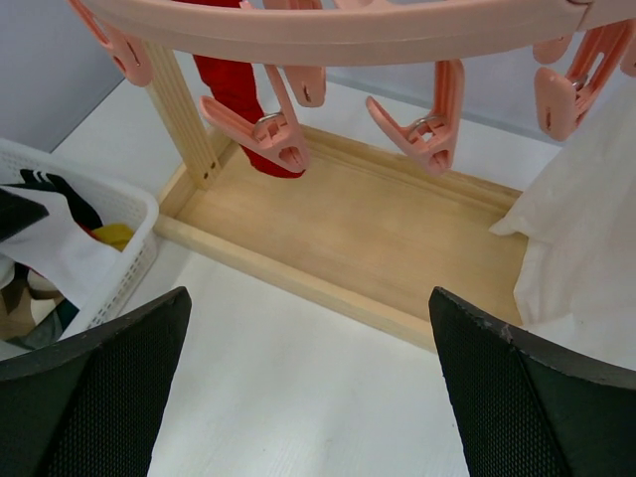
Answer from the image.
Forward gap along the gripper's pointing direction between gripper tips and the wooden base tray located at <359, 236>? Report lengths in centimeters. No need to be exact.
28 centimeters

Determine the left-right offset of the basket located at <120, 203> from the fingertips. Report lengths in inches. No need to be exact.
left: 10 inches

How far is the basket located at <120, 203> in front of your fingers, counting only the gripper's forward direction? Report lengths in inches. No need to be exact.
11 inches

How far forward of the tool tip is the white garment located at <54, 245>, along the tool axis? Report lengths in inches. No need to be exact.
8 inches

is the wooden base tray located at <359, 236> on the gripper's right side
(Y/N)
Y

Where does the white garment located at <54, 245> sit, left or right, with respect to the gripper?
left

